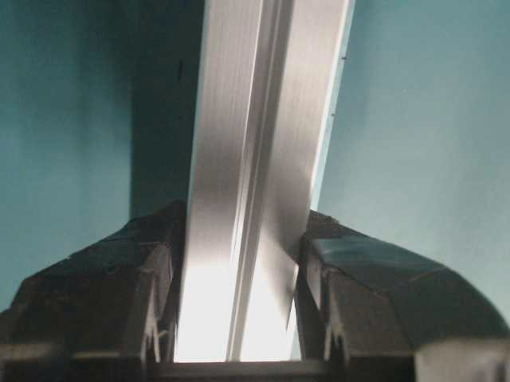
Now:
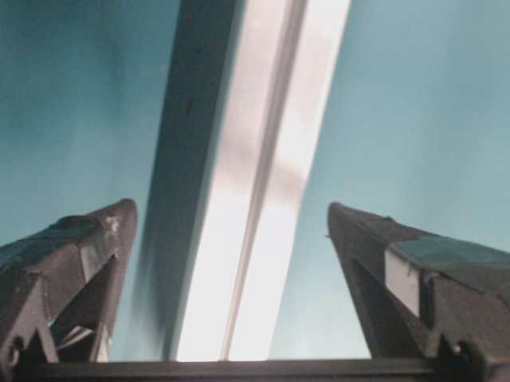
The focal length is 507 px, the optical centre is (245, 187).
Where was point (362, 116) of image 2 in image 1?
[400, 85]
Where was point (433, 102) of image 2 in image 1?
[491, 63]
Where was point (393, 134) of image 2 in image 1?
[438, 106]
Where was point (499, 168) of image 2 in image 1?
out of view
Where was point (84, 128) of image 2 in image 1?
[58, 120]
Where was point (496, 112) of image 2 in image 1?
out of view
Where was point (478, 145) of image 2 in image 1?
out of view
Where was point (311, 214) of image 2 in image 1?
[338, 203]
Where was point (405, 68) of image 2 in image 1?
[456, 22]
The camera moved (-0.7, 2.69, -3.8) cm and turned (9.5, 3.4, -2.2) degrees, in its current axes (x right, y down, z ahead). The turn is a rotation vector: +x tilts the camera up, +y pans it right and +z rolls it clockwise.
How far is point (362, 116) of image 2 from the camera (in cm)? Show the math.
Match in image 1: (400, 85)
Lens distortion: small
With the camera's turn undone = (400, 85) rotated by (-9.5, -3.4, 2.2) degrees = (367, 177)
Shift in y = 177 - 116 = 61 px
Pixels from centre = 177 - 187 = -10 px
Depth = (focal length * move down - pixels from centre * move ahead) / shift = (507 * 2.69 - (-10) * (-3.8)) / 61 = (1363.83 - 38) / 61 = 1325.83 / 61 = 21.7 cm
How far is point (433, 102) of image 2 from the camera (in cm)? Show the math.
Match in image 1: (491, 63)
Lens distortion: small
With the camera's turn undone = (491, 63) rotated by (-9.5, -3.4, 2.2) degrees = (452, 160)
Shift in y = 160 - 102 = 58 px
Pixels from centre = 160 - 187 = -27 px
Depth = (focal length * move down - pixels from centre * move ahead) / shift = (507 * 2.69 - (-27) * (-3.8)) / 58 = (1363.83 - 102.6) / 58 = 1261.23 / 58 = 21.7 cm
